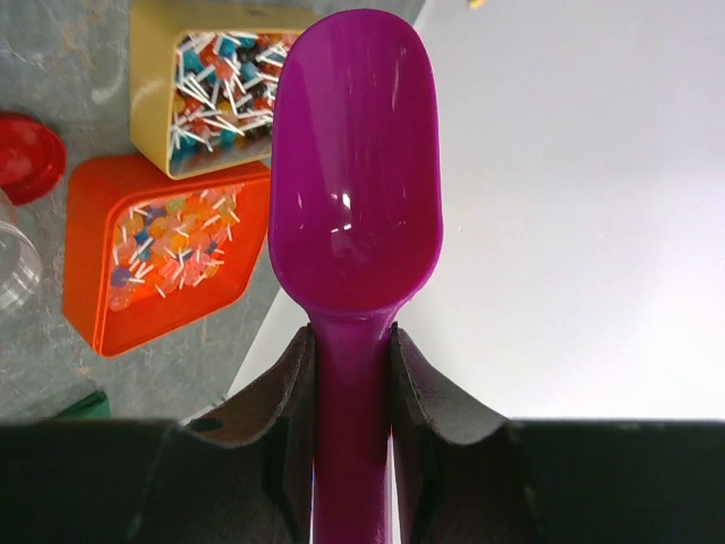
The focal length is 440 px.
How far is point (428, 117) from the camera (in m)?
0.12
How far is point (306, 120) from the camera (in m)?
0.12
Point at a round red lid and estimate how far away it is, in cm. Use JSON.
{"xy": [34, 159], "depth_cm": 30.4}
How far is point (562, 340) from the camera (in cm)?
57.9
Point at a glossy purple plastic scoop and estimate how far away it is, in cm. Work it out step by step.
Pixel: (356, 221)
Opposite edges: (278, 277), (427, 277)
Apparent span = 427 − 278 = 149 px
Actual span ≈ 4.0 cm
Depth = focal length × actual span / apparent span = 440 × 4.0 / 149 = 11.8 cm
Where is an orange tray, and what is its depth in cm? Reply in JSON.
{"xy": [107, 186], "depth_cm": 32.8}
